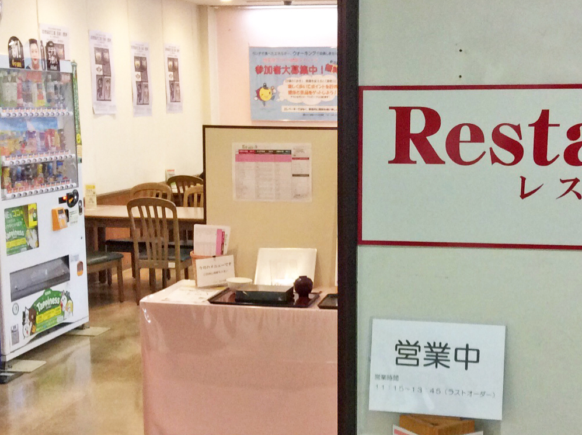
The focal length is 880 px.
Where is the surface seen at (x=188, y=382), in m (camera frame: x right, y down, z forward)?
(-0.47, 0.75, 4.01)

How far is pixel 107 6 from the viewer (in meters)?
8.55

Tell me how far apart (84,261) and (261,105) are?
5524 mm

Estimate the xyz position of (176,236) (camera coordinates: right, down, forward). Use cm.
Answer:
(-85, 14, 666)

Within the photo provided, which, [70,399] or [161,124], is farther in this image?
[161,124]

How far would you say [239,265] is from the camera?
4.41m

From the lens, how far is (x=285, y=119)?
1131 cm

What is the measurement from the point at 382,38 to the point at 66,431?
3.04 meters

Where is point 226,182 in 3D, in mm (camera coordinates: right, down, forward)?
(-310, -167, 4347)

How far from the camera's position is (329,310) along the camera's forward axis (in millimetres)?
3808

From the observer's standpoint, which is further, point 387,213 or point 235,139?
point 235,139

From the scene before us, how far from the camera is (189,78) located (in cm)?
1075

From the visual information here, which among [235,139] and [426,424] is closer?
[426,424]

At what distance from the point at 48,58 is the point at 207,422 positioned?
9.52 ft

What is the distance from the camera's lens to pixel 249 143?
4.31m

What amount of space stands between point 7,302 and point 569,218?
4.05 meters

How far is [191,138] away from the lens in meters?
10.7

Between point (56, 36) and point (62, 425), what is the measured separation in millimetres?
4191

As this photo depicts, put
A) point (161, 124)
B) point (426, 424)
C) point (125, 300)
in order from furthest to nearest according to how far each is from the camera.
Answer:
point (161, 124) > point (125, 300) > point (426, 424)

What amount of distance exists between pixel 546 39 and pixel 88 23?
273 inches

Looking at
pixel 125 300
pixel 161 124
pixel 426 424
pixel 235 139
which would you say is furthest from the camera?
pixel 161 124

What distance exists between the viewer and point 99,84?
27.3ft

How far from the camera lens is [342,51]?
1.89 m
